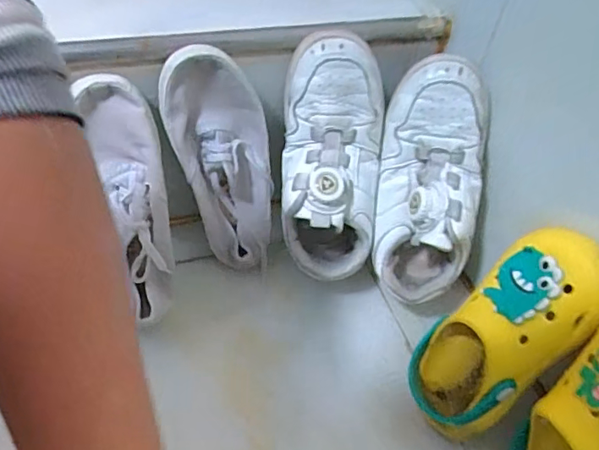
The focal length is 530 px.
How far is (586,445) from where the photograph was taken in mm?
321

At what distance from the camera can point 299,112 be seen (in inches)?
16.76

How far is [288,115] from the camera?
438mm

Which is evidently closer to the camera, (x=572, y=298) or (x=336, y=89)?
(x=572, y=298)

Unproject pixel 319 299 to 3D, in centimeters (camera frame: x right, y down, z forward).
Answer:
(1.8, 6.8, 48.8)

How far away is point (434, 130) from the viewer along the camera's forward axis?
425 millimetres

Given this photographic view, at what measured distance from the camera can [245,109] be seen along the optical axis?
432 millimetres

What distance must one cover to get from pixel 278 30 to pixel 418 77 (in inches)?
4.57

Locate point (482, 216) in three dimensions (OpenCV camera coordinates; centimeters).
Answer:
(15.7, -0.7, 45.5)

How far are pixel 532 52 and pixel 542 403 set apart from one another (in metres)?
0.262

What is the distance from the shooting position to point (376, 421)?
1.377ft

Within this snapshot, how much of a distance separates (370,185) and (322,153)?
0.052m

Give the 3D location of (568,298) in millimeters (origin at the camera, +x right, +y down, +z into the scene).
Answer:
(174, 47, 343)

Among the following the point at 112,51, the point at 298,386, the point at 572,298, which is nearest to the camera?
the point at 572,298

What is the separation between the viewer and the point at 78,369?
0.182 metres

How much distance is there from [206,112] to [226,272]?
0.152 m

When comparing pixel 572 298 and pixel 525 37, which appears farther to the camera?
pixel 525 37

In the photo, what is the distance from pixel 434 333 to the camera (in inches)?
15.89

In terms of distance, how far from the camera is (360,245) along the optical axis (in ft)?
1.514

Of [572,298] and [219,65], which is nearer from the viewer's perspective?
[572,298]

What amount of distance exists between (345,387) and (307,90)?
0.242 meters

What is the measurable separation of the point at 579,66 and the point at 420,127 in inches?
5.01

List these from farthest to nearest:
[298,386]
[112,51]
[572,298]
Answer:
[298,386]
[112,51]
[572,298]
